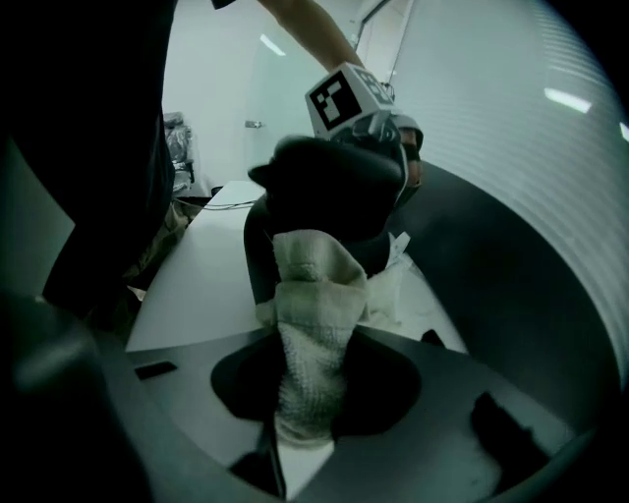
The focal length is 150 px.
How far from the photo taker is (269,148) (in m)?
1.422

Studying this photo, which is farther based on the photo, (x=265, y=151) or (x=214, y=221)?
(x=265, y=151)

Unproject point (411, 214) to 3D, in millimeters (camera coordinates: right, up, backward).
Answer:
(266, 102, -369)

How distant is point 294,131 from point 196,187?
1476mm

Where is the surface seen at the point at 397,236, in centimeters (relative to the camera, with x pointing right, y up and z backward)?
(25.1, 4.6, -42.4)

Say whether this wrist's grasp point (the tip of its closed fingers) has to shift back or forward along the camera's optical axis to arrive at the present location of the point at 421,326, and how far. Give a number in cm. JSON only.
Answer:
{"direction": "forward", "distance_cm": 13.0}

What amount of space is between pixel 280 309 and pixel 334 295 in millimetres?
33

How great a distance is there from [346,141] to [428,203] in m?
0.295

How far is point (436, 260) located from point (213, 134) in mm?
2236

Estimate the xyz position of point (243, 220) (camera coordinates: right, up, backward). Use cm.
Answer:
(-19.2, 8.0, -36.3)

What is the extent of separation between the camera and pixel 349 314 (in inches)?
3.18

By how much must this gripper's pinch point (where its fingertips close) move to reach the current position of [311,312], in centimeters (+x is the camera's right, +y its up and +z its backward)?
(0.4, 1.9, 2.9)

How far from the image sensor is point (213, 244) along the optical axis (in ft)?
0.924

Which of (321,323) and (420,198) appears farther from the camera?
(420,198)

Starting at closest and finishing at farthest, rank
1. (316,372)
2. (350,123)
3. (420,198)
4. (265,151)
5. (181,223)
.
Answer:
1. (316,372)
2. (350,123)
3. (181,223)
4. (420,198)
5. (265,151)

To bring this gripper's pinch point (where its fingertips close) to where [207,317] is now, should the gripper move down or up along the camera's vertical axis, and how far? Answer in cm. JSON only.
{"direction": "down", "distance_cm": 4.4}

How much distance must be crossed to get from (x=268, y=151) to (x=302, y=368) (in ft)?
6.185

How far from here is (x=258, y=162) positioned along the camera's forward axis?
1.511 m

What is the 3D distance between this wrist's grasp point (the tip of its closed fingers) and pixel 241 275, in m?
0.186

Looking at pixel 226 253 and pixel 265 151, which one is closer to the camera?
pixel 226 253

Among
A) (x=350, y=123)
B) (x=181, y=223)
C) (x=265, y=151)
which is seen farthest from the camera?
(x=265, y=151)

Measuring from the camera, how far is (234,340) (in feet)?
0.202

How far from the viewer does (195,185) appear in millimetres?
1572

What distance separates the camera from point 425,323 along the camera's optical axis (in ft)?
0.796

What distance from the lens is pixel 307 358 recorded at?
0.071 metres

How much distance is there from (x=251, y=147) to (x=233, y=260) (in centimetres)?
174.9

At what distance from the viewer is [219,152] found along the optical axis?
1397 millimetres
